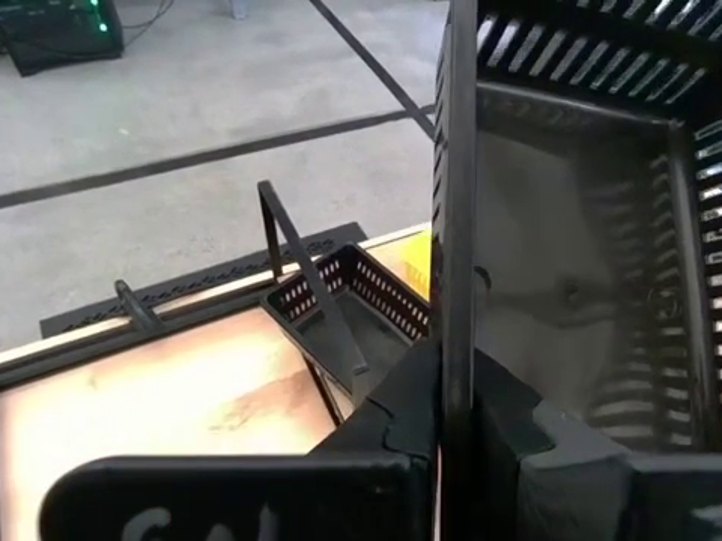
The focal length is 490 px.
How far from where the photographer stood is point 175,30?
2692mm

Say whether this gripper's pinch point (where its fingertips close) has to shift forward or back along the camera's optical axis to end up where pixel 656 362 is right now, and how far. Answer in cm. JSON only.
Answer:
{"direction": "forward", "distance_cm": 8.9}

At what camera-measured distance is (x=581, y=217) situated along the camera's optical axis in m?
0.210

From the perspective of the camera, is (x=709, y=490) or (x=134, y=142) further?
(x=134, y=142)

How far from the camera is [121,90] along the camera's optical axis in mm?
2298

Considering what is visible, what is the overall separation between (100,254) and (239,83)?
1169mm

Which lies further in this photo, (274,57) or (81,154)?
(274,57)

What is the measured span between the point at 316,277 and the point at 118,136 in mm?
2058

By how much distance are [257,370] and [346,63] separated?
8.023ft

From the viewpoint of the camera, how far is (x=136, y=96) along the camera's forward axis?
7.455 ft

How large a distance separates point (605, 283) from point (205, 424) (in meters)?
0.396

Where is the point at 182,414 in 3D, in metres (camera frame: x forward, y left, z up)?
(0.478, 0.171, -0.138)

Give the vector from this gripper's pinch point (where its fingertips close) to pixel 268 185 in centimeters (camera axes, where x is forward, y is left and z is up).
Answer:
(31.8, 9.6, 9.3)

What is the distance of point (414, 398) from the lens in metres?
0.074

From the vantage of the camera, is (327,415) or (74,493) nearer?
(74,493)

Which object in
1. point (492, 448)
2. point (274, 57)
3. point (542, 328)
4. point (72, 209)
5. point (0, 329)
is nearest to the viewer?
point (492, 448)

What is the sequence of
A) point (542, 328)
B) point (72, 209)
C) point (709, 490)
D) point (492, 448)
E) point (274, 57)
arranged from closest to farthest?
point (709, 490) → point (492, 448) → point (542, 328) → point (72, 209) → point (274, 57)

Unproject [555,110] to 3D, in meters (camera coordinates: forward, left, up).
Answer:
(0.221, -0.091, 0.074)

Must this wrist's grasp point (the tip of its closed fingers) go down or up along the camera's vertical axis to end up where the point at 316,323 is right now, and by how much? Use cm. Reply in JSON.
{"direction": "down", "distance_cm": 3.4}

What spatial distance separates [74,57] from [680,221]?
9.205 ft

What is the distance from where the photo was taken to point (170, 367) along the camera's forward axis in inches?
19.94

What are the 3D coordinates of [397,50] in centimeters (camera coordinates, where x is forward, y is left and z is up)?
(278.8, -21.5, 126.3)

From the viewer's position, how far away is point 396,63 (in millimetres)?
2684

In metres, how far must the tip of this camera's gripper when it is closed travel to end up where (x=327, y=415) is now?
0.397

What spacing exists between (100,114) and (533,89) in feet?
7.756

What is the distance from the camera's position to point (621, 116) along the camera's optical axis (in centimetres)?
22.9

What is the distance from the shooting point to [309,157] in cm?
209.7
